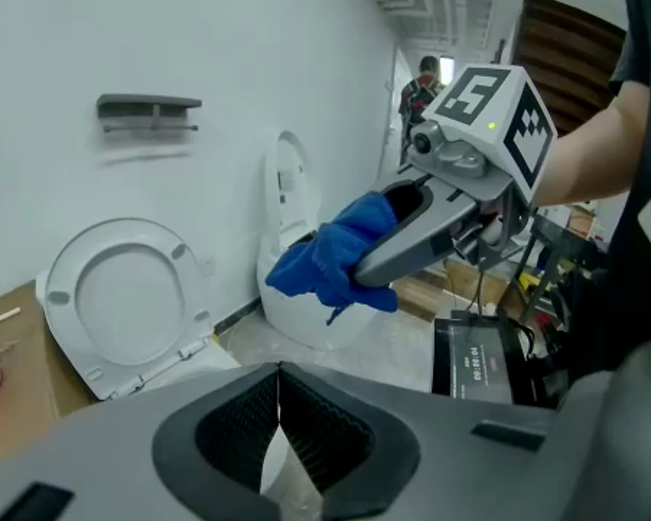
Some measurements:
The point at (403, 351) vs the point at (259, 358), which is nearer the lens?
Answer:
The point at (259, 358).
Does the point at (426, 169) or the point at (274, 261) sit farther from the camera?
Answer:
The point at (274, 261).
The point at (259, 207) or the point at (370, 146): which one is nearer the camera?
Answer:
The point at (259, 207).
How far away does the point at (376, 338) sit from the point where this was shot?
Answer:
130.9 cm.
